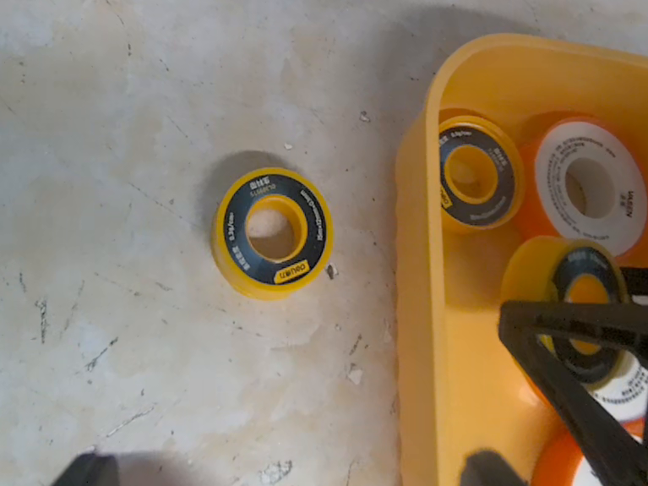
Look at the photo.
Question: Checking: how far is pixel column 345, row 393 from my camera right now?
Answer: 273 mm

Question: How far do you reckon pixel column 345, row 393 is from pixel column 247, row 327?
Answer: 53 mm

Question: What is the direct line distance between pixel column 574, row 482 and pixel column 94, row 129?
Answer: 260 mm

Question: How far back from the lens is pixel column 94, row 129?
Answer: 261 mm

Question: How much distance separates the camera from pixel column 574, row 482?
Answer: 264 mm

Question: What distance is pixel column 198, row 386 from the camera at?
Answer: 256 mm

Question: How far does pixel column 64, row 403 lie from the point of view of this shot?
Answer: 241 mm

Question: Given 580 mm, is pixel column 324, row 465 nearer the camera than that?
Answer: yes

